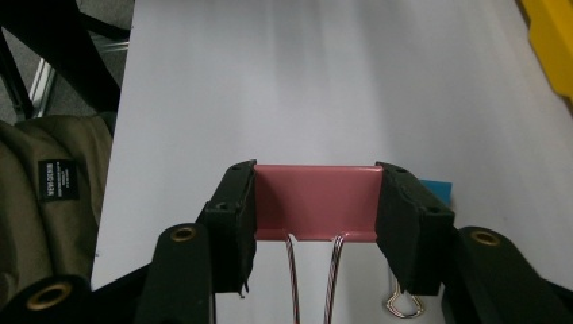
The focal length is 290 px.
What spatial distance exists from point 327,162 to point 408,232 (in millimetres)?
133

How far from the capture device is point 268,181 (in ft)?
0.277

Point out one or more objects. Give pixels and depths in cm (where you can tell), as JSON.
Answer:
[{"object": "blue binder clip", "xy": [437, 186]}, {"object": "pink binder clip", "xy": [314, 199], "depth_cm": 8.6}, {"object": "olive cloth", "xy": [47, 203], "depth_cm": 26.5}]

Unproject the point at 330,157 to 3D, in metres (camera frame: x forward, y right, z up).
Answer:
(0.200, 0.030, 0.003)

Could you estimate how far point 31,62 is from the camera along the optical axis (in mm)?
1186

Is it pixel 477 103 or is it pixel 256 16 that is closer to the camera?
pixel 477 103

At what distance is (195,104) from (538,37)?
0.253 metres

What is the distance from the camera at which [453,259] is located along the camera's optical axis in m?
0.062

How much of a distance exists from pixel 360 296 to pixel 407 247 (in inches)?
4.48

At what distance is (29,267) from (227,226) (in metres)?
0.269

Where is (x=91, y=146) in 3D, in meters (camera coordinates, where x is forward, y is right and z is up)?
(0.326, -0.218, 0.017)

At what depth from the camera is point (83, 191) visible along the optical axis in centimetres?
29.0

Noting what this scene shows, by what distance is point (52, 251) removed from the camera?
24.9 cm

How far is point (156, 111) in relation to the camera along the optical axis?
230 mm

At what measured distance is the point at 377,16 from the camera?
0.243 metres

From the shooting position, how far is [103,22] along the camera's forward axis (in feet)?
3.675

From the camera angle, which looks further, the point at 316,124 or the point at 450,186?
the point at 316,124

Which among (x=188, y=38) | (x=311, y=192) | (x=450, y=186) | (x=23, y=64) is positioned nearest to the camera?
(x=311, y=192)
